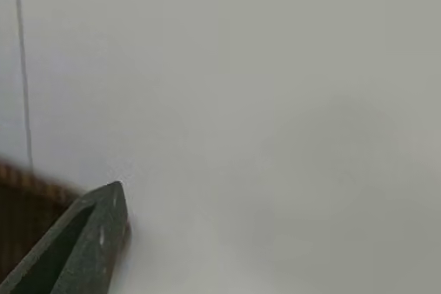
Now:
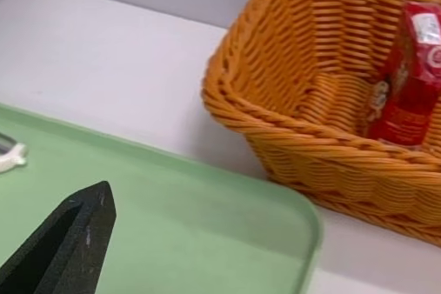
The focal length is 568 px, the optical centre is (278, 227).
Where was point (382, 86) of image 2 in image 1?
out of view
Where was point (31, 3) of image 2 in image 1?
out of view
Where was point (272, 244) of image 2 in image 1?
out of view
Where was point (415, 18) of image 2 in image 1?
out of view
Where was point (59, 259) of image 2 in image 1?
on the gripper
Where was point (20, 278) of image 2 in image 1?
on the gripper
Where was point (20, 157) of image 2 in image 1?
out of view
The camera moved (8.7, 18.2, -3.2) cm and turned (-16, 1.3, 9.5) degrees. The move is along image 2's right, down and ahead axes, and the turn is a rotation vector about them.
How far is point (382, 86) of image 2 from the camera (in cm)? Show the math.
In image 1: out of view, so can't triangulate
Depth: about 35.5 cm
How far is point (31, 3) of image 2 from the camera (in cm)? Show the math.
In image 1: out of view, so can't triangulate
Depth: about 47.3 cm
